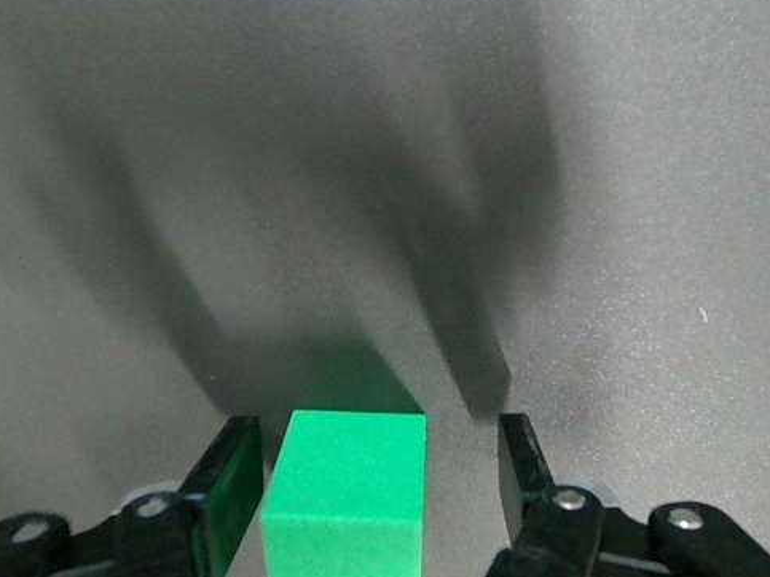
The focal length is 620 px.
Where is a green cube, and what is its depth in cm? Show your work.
Position in the image: (345, 498)
Opposite edges: (262, 512), (423, 512)
Span in the image = 423 - 262 = 161 px
Actual span ≈ 3.4 cm
Depth = focal length · actual span / span in the image = 620 · 3.4 / 161 = 13.1 cm
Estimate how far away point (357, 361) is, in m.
0.154
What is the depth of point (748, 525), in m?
0.172
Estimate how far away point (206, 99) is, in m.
0.129
